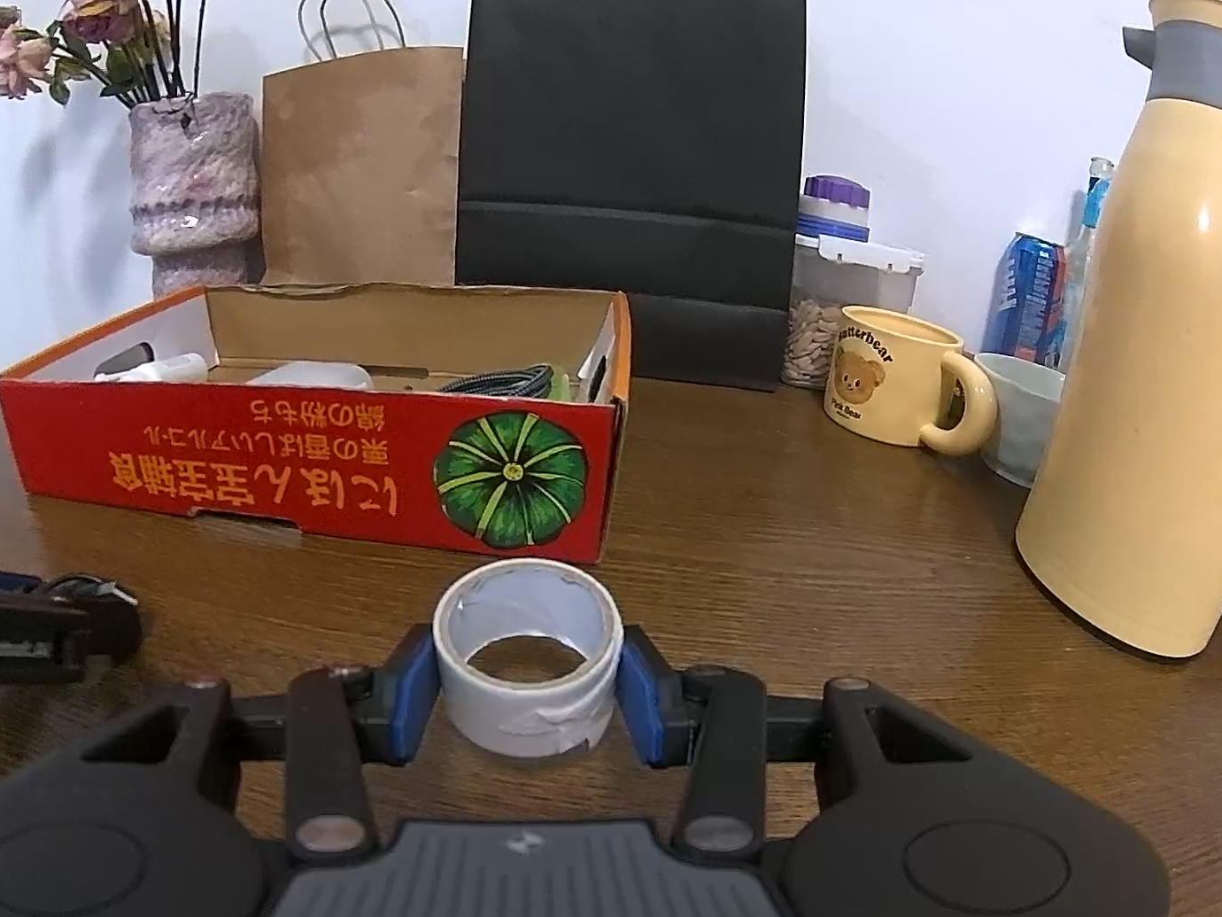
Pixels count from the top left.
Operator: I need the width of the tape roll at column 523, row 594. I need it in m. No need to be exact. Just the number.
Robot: 0.04
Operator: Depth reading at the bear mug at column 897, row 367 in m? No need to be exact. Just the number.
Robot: 0.38
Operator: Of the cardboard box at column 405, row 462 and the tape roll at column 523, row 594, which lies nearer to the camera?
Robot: tape roll
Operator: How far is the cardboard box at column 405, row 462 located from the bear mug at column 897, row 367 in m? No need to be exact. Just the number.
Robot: 0.32
